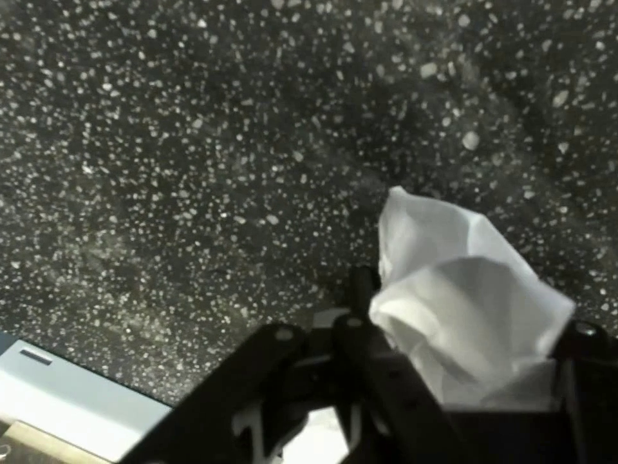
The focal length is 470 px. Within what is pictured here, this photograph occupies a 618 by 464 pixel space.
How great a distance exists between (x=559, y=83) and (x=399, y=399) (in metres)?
0.096

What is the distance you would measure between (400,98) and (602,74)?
0.053 m

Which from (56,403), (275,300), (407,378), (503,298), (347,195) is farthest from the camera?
(56,403)

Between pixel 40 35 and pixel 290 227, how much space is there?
9.9 centimetres

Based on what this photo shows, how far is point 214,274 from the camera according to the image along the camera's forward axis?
18.8 centimetres

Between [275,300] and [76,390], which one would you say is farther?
[76,390]

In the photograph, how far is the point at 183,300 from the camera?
0.200 metres

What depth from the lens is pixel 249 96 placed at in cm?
14.8

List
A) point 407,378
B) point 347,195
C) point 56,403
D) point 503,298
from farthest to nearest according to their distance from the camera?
point 56,403 > point 347,195 > point 503,298 > point 407,378

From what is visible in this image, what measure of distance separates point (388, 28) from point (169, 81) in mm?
70

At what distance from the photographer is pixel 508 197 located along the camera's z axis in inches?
5.63

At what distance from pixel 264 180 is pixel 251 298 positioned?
5.3cm

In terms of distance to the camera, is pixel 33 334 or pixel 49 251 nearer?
pixel 49 251

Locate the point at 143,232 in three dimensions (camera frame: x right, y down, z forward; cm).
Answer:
(-6.4, 0.0, 18.6)

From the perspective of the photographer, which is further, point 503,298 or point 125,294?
point 125,294

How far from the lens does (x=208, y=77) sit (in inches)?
5.83

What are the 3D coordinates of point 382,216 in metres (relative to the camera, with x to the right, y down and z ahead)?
(0.024, -0.005, 0.155)

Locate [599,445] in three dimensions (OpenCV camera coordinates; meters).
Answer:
(0.045, 0.033, 0.071)

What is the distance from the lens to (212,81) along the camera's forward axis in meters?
0.148

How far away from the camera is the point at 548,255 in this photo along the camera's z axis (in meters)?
0.149

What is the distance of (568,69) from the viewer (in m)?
0.122

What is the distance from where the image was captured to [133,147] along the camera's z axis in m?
0.168
